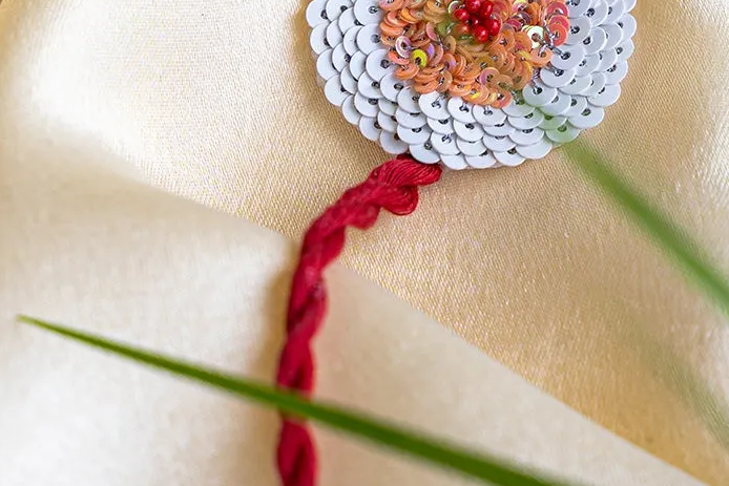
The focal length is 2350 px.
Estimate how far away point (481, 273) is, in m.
0.326
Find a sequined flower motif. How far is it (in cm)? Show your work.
Position in the image: (470, 23)
Edge pixels: (307, 13), (632, 32)
Size in the image = sqrt((632 - 307)^2 + (32 - 13)^2) = 326 px
True size: about 4.5 cm
Depth = focal length * true size / size in the image = 2350 * 4.5 / 326 = 32.4 cm
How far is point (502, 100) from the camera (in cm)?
32.4
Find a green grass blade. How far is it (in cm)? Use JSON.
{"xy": [512, 485], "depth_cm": 24.1}
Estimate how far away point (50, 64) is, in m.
0.307
